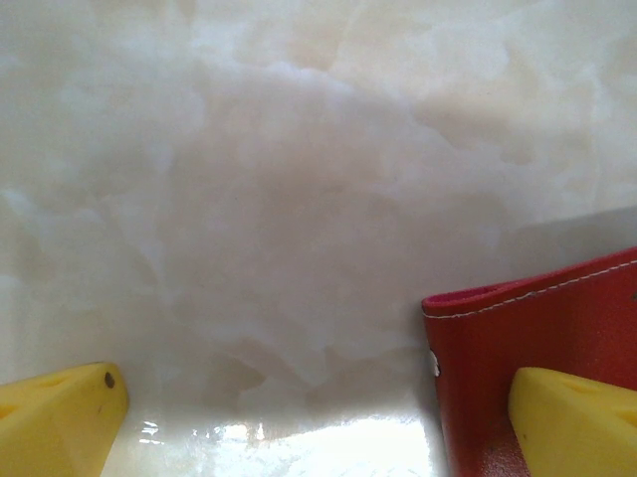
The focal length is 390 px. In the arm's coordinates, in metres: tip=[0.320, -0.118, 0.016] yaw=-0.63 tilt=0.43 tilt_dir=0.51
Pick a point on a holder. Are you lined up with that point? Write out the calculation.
Holder: at (538, 333)
Where the gripper would land: (310, 374)
Offset right in the picture ~ 0.053 m
Offset up in the picture ~ 0.012 m
Picture right, in the arm's axes = (cos(yaw), sin(yaw)) = (cos(-0.63), sin(-0.63)) = (0.808, -0.589)
Picture up, in the arm's axes = (-sin(yaw), cos(yaw)) = (0.589, 0.808)
Move = offset right * picture right + offset up * picture up = 0.053 * (0.808, -0.589) + 0.012 * (0.589, 0.808) = (0.050, -0.022) m
Goal = tip + move = (0.320, -0.118) + (0.050, -0.022) = (0.370, -0.140) m
Distance to move = sqrt(0.050**2 + (-0.022)**2) = 0.055 m
Lined up (within 0.02 m)? 0.055 >= 0.02, so no
